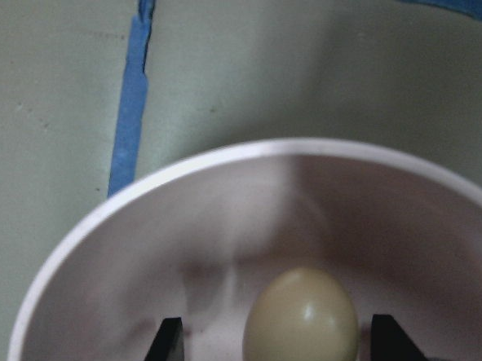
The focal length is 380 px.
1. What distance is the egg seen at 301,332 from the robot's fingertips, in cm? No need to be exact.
3 centimetres
